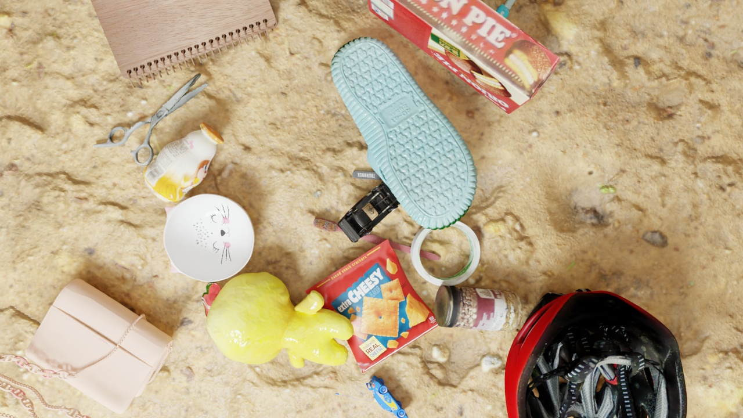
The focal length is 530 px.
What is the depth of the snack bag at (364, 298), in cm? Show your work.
Edge pixels: (348, 262), (402, 348)
Physical size across the line of sight ~ 13.9 cm
Size in the image = sqrt((402 - 348)**2 + (348 - 262)**2) = 102 px
Distance = focal length * physical size / size in the image = 530 * 13.9 / 102 = 72.2 cm
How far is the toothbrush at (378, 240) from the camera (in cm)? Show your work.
Edge pixels: (313, 221), (440, 258)
Physical size across the line of sight ~ 18.2 cm
Size in the image = sqrt((440 - 313)**2 + (258 - 221)**2) = 132 px
Distance = focal length * physical size / size in the image = 530 * 18.2 / 132 = 73.1 cm
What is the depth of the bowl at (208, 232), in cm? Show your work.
Edge pixels: (163, 237), (254, 237)
Physical size across the line of sight ~ 12.0 cm
Size in the image = 254 - 163 = 91 px
Distance = focal length * physical size / size in the image = 530 * 12.0 / 91 = 69.9 cm
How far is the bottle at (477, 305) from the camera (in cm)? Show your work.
Edge pixels: (434, 305), (521, 312)
Physical size across the line of sight ~ 11.8 cm
Size in the image = sqrt((521 - 434)**2 + (312 - 305)**2) = 87 px
Distance = focal length * physical size / size in the image = 530 * 11.8 / 87 = 71.9 cm
